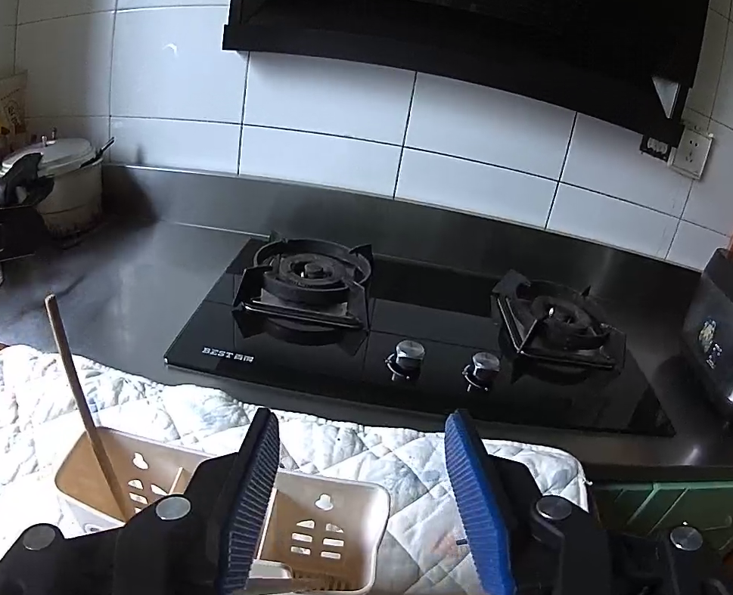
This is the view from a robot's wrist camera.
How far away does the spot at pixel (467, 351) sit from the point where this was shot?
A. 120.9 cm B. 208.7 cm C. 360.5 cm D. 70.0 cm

D

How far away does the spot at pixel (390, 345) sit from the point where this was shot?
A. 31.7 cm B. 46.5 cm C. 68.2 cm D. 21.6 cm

C

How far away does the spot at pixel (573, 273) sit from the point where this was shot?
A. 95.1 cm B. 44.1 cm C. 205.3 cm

A

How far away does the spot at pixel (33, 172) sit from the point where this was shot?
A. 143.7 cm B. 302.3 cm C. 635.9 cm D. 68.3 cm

D

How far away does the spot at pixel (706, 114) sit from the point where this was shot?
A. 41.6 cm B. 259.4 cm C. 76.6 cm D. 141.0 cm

C

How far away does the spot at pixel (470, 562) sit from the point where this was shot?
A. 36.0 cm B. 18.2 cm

A

